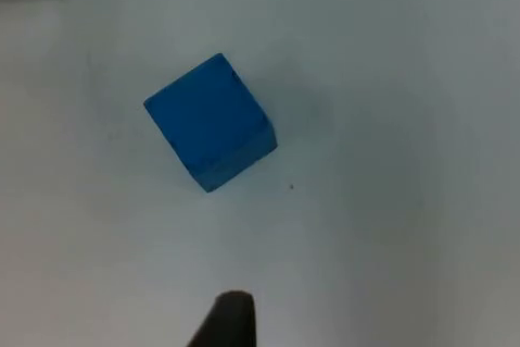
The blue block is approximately 0.049 m in width.
